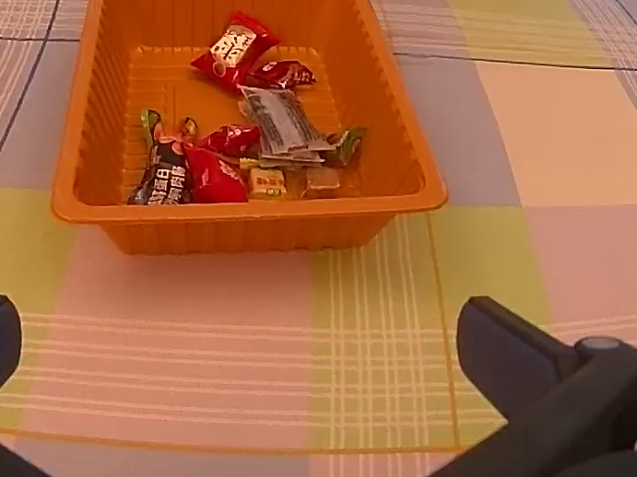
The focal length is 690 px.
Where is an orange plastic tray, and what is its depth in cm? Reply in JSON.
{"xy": [152, 17], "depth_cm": 55.9}
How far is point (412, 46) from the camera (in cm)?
59.4
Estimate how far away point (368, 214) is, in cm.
35.9
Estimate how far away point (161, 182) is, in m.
0.430
